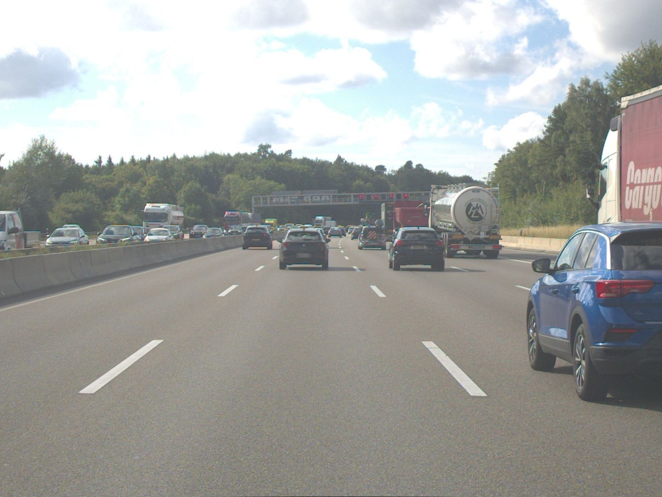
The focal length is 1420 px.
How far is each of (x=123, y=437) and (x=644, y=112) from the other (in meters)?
19.8

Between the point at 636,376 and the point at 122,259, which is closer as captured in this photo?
the point at 636,376

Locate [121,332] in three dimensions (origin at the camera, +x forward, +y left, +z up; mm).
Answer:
(19663, 2912, -1160)

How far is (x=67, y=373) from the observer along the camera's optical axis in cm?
1418

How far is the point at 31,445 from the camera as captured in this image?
9.74 metres

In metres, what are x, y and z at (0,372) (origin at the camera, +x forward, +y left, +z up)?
(14.43, 3.37, -1.25)

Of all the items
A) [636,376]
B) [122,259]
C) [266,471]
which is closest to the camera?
[266,471]

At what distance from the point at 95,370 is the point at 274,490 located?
6949 millimetres

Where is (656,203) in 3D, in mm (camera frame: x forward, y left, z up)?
(26755, -6134, 836)

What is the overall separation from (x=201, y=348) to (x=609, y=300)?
7.08 m

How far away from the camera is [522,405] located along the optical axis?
12.0 meters

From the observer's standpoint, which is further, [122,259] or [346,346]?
[122,259]

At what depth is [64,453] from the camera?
30.5 ft

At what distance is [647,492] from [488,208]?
193 ft

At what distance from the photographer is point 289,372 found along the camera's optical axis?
48.0 ft

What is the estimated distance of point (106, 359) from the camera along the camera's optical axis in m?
15.9

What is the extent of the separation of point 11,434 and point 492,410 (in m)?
3.92

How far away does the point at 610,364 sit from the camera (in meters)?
11.3

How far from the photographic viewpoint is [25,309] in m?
25.0

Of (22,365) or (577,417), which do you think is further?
(22,365)

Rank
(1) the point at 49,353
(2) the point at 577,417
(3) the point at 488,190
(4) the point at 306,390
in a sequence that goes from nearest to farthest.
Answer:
1. (2) the point at 577,417
2. (4) the point at 306,390
3. (1) the point at 49,353
4. (3) the point at 488,190

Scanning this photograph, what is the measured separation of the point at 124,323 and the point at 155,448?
1198 centimetres

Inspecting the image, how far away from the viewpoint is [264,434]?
10.3 m
